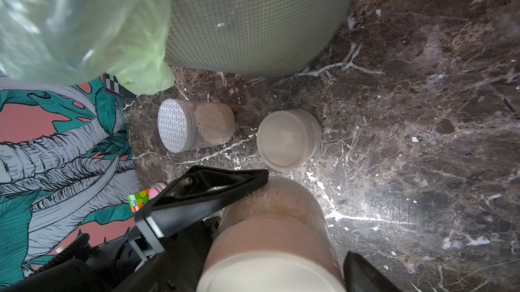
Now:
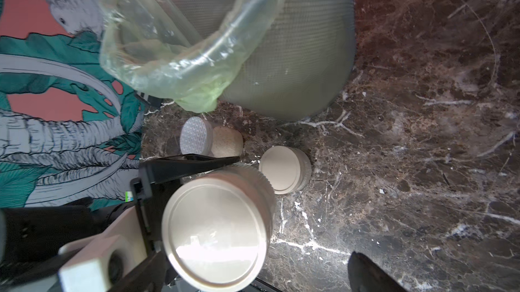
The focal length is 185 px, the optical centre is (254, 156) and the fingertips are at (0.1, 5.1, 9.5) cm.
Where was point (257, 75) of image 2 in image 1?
[217, 9]
